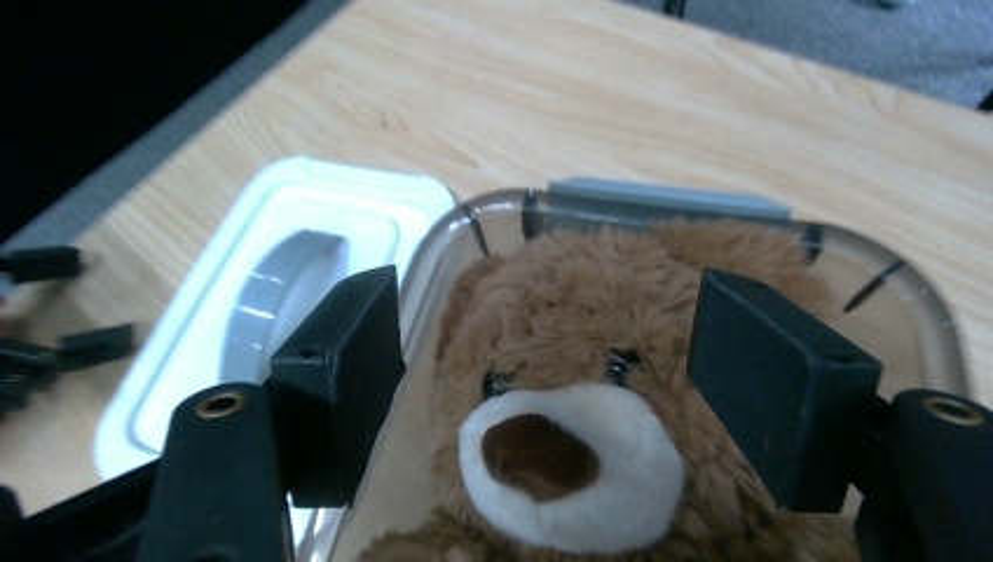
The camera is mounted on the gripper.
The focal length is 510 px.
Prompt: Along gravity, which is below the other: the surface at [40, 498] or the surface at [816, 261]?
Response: the surface at [40, 498]

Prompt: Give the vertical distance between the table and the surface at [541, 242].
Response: approx. 12.1 centimeters

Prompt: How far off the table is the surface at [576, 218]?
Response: approx. 12.4 centimeters

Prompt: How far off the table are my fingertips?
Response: approx. 17.4 centimeters

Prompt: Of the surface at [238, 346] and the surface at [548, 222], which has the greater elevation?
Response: the surface at [548, 222]

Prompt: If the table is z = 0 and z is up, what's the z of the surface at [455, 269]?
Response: approx. 11.5 centimeters

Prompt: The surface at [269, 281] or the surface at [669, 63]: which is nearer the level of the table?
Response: the surface at [669, 63]

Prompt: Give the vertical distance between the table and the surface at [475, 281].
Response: approx. 11.4 centimeters

